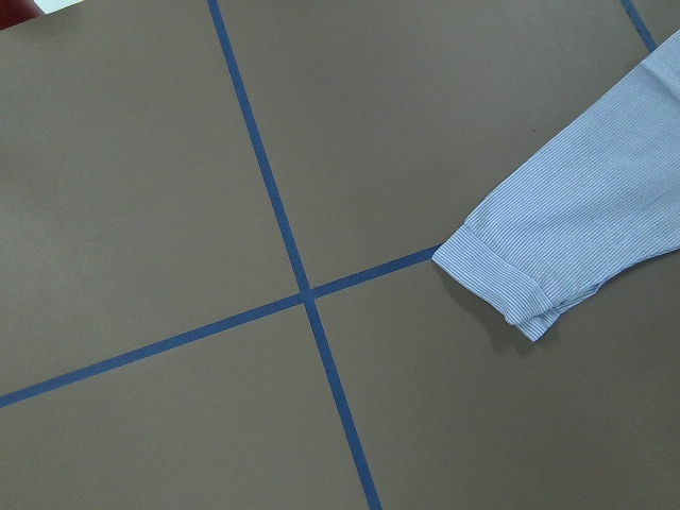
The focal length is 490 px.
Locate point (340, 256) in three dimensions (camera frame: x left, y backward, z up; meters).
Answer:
(0.000, -0.461, 0.001)

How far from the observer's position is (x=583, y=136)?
469 millimetres

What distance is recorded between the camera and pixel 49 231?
487 millimetres

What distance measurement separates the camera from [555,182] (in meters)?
0.459

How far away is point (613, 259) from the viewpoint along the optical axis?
0.436 metres

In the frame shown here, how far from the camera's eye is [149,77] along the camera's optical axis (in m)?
0.518

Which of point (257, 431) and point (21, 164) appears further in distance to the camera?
point (21, 164)

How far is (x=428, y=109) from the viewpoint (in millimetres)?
488

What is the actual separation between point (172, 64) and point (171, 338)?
287mm

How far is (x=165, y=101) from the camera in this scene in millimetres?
510

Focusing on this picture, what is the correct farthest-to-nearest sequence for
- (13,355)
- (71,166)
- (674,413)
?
(71,166)
(13,355)
(674,413)

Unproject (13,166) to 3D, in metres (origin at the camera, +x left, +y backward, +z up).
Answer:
(0.337, -0.506, 0.094)

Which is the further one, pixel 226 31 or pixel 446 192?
pixel 226 31

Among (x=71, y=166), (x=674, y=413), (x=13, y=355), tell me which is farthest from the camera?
(x=71, y=166)

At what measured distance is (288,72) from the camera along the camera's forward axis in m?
0.508

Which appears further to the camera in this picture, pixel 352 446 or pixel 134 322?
pixel 134 322

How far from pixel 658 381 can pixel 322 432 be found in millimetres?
288

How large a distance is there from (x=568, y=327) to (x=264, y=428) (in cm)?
28.0

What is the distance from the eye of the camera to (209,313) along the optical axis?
45.7 centimetres

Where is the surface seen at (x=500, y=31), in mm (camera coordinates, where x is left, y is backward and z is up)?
(-163, -502, 230)

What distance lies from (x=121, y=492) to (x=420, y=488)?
0.257 meters

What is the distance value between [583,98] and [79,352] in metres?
0.537

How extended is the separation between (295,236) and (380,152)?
4.59 inches
